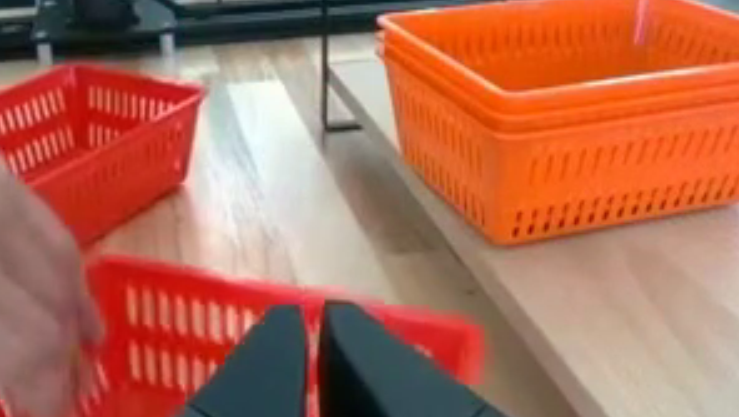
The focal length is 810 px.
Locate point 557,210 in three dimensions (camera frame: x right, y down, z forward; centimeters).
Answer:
(8.0, 0.1, 37.3)

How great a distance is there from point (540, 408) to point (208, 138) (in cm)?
32.5

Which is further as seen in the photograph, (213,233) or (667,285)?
(213,233)

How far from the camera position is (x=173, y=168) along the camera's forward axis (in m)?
0.481

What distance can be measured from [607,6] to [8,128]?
13.75 inches

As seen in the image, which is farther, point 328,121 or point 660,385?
point 328,121

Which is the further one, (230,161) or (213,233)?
(230,161)

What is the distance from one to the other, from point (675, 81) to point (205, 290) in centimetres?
20.2

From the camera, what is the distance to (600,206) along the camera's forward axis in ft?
1.258

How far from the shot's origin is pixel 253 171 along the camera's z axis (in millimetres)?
533

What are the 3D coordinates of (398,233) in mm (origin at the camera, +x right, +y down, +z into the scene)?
(14, 14, 468)

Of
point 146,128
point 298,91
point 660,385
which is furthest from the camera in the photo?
point 298,91

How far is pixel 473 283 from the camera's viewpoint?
0.429 meters

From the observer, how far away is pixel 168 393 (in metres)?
0.320

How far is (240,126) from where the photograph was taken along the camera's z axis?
602 mm

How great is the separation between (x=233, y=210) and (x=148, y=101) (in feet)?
0.301

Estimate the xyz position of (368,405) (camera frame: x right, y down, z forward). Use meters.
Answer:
(0.000, 0.019, 0.077)

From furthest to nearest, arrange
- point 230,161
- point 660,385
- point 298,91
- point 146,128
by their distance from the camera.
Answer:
point 298,91 > point 230,161 > point 146,128 > point 660,385

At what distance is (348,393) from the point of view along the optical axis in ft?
0.273

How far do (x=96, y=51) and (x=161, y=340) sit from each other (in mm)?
498

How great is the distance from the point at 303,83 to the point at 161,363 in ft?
1.323

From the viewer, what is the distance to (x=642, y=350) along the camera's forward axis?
0.329 metres

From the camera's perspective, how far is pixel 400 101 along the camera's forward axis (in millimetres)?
413
